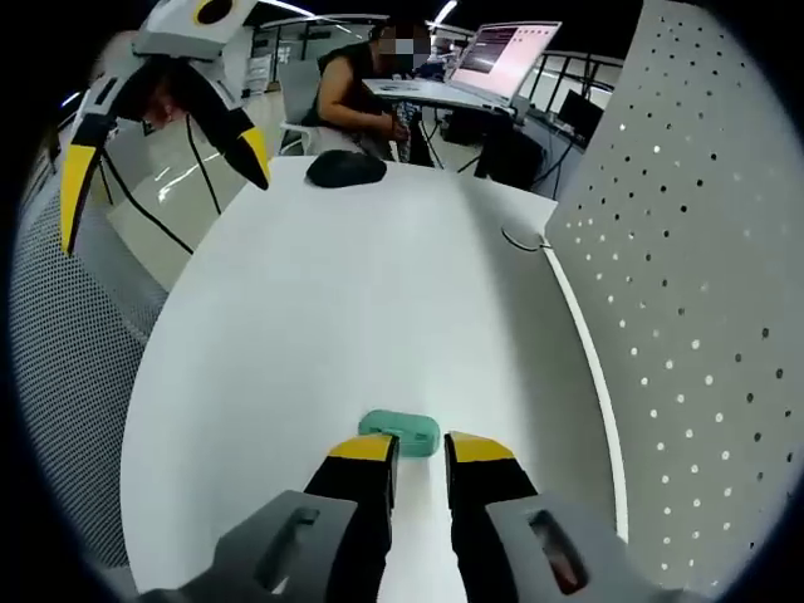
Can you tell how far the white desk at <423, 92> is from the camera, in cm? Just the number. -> 36.3
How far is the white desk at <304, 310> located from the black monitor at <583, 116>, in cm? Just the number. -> 278.2
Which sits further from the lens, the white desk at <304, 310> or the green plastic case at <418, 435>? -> white desk
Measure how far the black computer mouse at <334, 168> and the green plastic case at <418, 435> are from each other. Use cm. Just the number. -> 29.7
